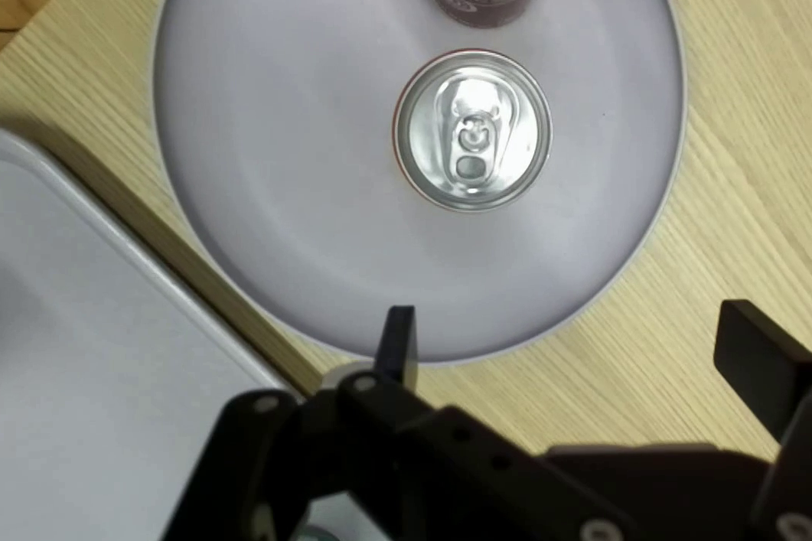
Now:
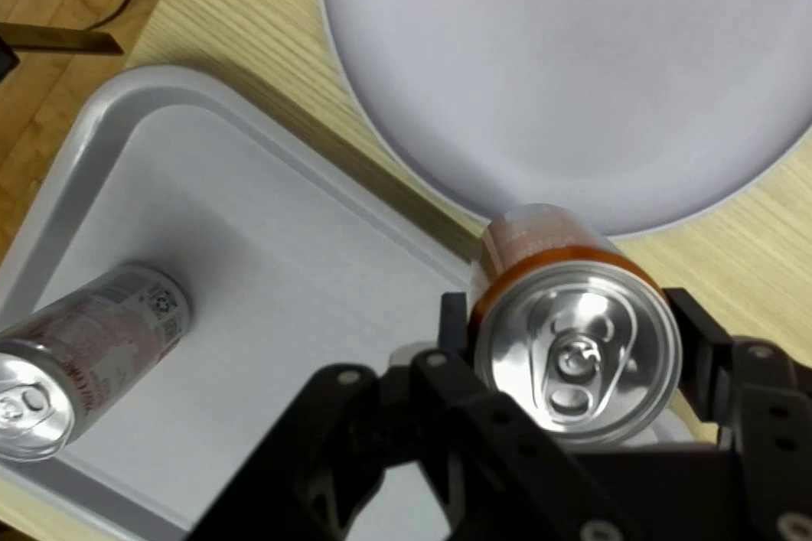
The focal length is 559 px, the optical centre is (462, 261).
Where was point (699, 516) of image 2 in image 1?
on the gripper
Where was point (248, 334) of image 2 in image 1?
[28, 398]
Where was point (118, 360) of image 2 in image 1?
out of view
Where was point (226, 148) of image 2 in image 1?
[38, 210]
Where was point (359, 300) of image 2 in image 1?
[153, 382]
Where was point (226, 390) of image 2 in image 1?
out of view
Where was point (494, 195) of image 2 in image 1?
[303, 304]
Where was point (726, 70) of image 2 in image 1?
[534, 229]
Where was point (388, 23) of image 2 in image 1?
[220, 125]
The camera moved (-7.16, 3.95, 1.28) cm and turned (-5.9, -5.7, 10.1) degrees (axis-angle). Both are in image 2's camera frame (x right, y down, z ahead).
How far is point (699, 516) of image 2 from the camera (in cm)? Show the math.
Match in image 1: it moves with the camera, so can't triangulate
Depth ≈ 8.0 cm
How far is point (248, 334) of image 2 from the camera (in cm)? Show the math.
Match in image 1: (28, 398)
Lens distortion: small
Corrected for the turn = (28, 398) rotated by (5.9, 5.7, -10.1) degrees = (142, 394)
Parallax in x = 142 − 248 = -106 px
Pixels from centre = 142 − 462 = -320 px
Depth = (focal length × move right − pixels from centre × move ahead) / parallax = (559 × (-7.16) − (-320) × 1.28) / (-106) = (-4002.44 − (-409.6)) / (-106) = -3592.84 / (-106) = 33.9 cm
